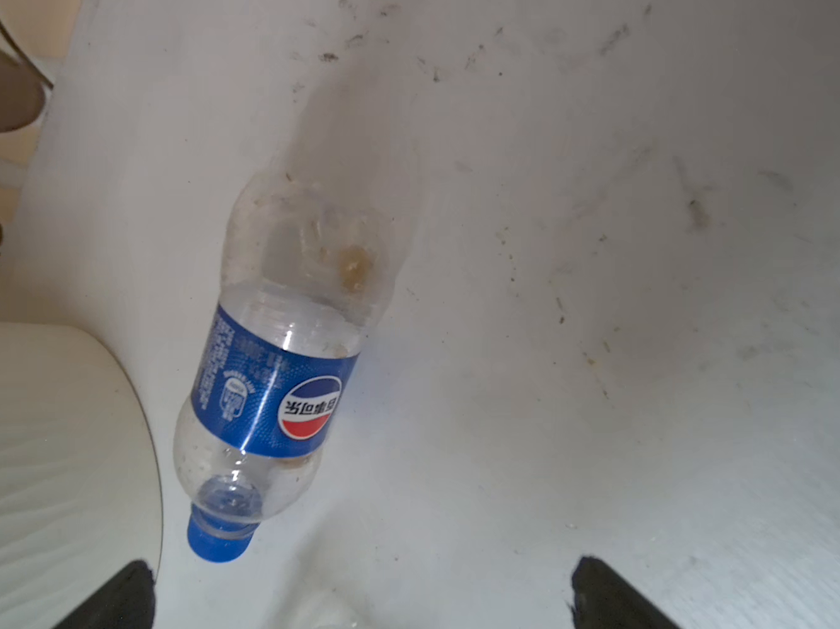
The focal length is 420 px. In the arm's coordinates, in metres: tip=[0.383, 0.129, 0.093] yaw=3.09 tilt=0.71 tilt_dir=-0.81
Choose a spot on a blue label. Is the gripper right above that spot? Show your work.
Blue label: at (268, 393)
Going straight down, the gripper lands at: (471, 481)
Offset right in the picture ≈ -0.053 m
Offset up in the picture ≈ 0.034 m
Picture right, in the arm's axes = (cos(yaw), sin(yaw)) = (cos(3.09), sin(3.09)) = (-0.999, 0.052)
Picture up, in the arm's axes = (-sin(yaw), cos(yaw)) = (-0.052, -0.999)
Move = offset right × picture right + offset up × picture up = -0.053 × (-0.999, 0.052) + 0.034 × (-0.052, -0.999) = (0.051, -0.037) m
New position = tip + move = (0.383, 0.129) + (0.051, -0.037) = (0.434, 0.092) m
Length of the move = √(0.051² + (-0.037)²) = 0.063 m
Lined up (within 0.02 m)? 0.063 ≥ 0.02, so no
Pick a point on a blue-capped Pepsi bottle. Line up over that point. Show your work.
Blue-capped Pepsi bottle: at (314, 256)
Going straight down, the gripper lands at: (471, 481)
Offset right in the picture ≈ -0.033 m
Offset up in the picture ≈ 0.076 m
Picture right, in the arm's axes = (cos(yaw), sin(yaw)) = (cos(3.09), sin(3.09)) = (-0.999, 0.052)
Picture up, in the arm's axes = (-sin(yaw), cos(yaw)) = (-0.052, -0.999)
Move = offset right × picture right + offset up × picture up = -0.033 × (-0.999, 0.052) + 0.076 × (-0.052, -0.999) = (0.029, -0.078) m
New position = tip + move = (0.383, 0.129) + (0.029, -0.078) = (0.412, 0.051) m
Length of the move = √(0.029² + (-0.078)²) = 0.083 m
Lined up to begin with (within 0.02 m)? 0.083 ≥ 0.02, so no
